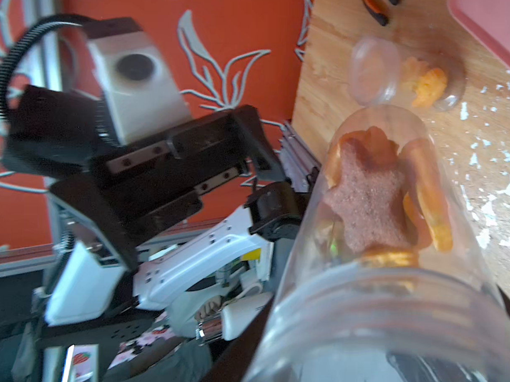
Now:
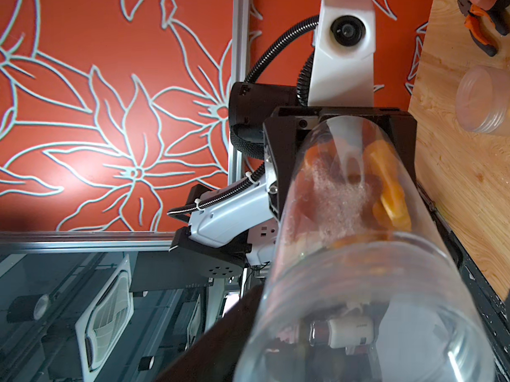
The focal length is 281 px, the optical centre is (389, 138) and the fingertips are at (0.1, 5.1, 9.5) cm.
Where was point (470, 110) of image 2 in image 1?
[362, 83]
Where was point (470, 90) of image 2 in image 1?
[361, 63]
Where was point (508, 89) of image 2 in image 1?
[398, 63]
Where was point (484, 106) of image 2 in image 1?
[376, 80]
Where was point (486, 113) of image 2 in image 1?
[379, 87]
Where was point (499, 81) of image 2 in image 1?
[389, 54]
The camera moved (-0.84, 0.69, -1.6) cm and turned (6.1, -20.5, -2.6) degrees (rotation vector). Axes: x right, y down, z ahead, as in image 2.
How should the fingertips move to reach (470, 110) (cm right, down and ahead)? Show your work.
In image 1: (362, 83)
Lens distortion: small
Corrected for the turn = (362, 83) rotated by (-6.1, 20.5, 2.6) degrees = (466, 114)
Disparity in x = 466 - 470 = -4 px, too small to triangulate
Depth by eye ~ 29.1 cm
Right of the camera = (x - centre x) * depth / focal length = (470 - 389) * 29.1 / 281 = 8.4 cm
Down from the camera = (y - centre y) * depth / focal length = (110 - 138) * 29.1 / 281 = -2.9 cm
From the fingertips = (right, down, depth) - fingertips = (8.4, -2.9, 29.1) - (0.1, 5.1, 9.5) = (8.3, -8.0, 19.6) cm
Would the fingertips close on that exact spot? no
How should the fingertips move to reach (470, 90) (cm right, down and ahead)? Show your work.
In image 1: (361, 63)
Lens distortion: small
Corrected for the turn = (361, 63) rotated by (-6.1, 20.5, 2.6) degrees = (466, 94)
Disparity in x = 466 - 470 = -4 px, too small to triangulate
Depth by eye ~ 29.2 cm
Right of the camera ~ 8.5 cm
Down from the camera ~ -4.7 cm
From the fingertips = (right, down, depth) - fingertips = (8.5, -4.7, 29.2) - (0.1, 5.1, 9.5) = (8.4, -9.8, 19.7) cm
Would the fingertips close on that exact spot? no
